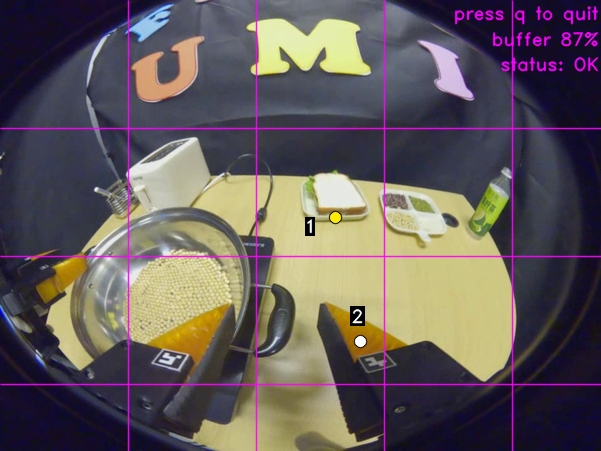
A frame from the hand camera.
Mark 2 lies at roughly 9.0 centimeters from the camera.
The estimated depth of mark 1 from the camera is 42.5 centimeters.
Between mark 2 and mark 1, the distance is 34.8 centimeters.
